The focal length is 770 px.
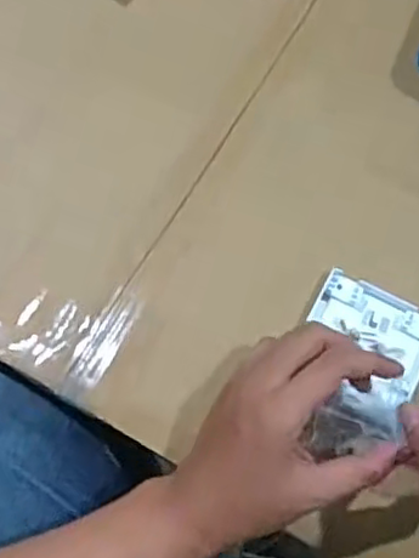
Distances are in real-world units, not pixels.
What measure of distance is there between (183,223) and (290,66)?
161 mm

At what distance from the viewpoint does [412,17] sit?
633 mm

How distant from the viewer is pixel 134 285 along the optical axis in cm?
56.2

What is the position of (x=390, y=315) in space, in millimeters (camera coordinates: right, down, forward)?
(128, 26, 540)

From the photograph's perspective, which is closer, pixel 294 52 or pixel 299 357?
pixel 299 357

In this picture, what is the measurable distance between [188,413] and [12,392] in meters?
0.13

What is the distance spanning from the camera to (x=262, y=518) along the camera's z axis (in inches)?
17.48

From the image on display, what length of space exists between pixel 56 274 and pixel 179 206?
0.341ft

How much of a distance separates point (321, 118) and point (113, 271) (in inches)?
8.23

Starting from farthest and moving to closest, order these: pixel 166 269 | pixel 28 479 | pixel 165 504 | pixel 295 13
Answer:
pixel 295 13 > pixel 166 269 > pixel 28 479 > pixel 165 504

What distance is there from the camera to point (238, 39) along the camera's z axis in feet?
2.05

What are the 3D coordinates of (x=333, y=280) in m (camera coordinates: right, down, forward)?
(0.089, 0.001, 0.549)

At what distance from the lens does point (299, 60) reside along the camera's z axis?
2.043 ft

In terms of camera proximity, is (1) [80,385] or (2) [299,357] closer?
(2) [299,357]

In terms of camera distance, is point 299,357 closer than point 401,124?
Yes

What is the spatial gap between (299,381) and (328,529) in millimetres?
137

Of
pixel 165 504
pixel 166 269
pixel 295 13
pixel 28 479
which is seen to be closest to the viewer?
pixel 165 504

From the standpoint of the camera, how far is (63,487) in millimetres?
519

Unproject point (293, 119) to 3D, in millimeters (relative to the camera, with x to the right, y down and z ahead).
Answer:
(67, -129, 616)

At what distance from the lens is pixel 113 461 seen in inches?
22.28

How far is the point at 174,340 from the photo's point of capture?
576 millimetres

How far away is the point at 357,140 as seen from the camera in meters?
0.62

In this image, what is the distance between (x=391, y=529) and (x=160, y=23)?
429 mm
